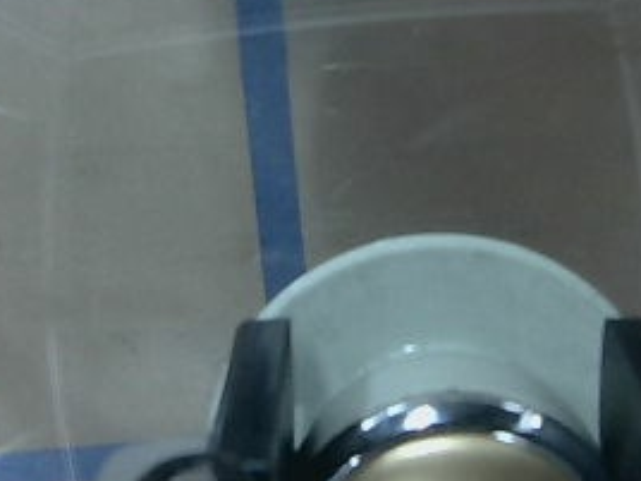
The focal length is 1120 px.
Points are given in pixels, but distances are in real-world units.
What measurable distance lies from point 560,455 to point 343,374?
1.23 inches

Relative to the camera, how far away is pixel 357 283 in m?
0.164

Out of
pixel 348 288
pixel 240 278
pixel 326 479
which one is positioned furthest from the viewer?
pixel 240 278

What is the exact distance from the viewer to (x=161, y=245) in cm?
26.6

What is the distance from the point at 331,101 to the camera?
0.829 feet

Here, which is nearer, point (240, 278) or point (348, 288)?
point (348, 288)

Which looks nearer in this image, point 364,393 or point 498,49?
point 364,393

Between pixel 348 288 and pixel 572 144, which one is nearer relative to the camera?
pixel 348 288

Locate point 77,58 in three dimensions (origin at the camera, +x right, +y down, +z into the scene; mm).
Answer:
(-54, -41, 249)

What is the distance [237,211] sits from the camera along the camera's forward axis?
0.263 m

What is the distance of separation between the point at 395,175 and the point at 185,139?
0.049m

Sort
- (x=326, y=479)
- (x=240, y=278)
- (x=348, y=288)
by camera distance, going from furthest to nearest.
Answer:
1. (x=240, y=278)
2. (x=348, y=288)
3. (x=326, y=479)

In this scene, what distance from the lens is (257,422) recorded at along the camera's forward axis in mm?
130

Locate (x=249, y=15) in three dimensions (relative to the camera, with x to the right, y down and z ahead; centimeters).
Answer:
(-1.6, -5.0, 24.6)

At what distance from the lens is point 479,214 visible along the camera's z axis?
26.2 cm

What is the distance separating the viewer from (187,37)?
0.248 metres

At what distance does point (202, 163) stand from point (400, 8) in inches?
2.28

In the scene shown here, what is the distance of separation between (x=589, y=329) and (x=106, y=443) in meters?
0.156

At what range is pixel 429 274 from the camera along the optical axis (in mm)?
163

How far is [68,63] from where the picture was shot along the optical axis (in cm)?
25.0

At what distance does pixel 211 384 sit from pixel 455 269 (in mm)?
128

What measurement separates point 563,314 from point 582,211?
0.342 ft

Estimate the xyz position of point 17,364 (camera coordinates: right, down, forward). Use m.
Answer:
(-0.072, 0.029, 0.277)
